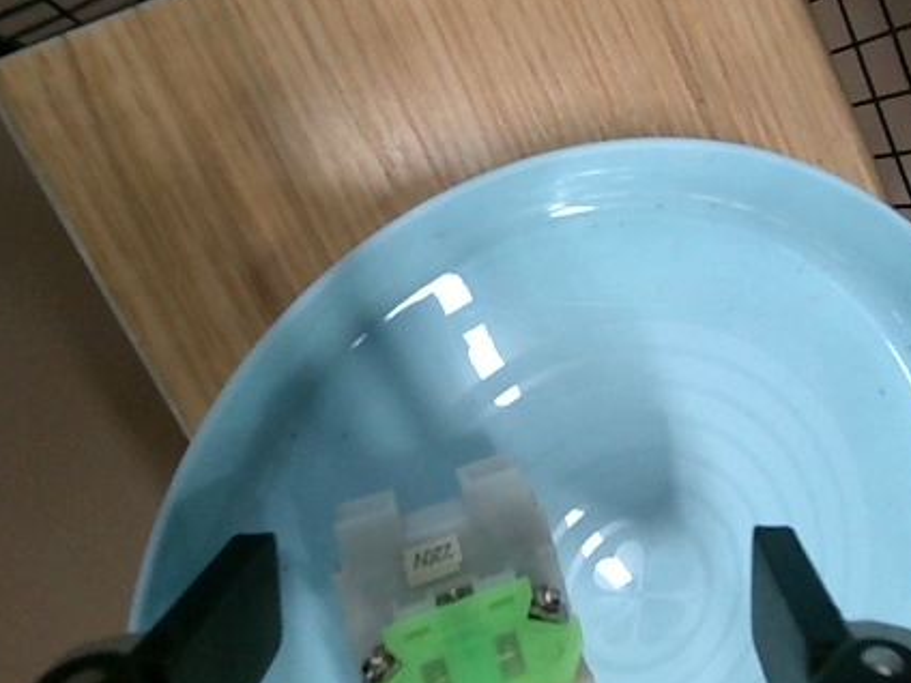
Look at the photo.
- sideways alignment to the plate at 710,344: right: 40 millimeters
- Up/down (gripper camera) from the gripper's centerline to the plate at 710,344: up
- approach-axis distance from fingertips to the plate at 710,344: 17 millimeters
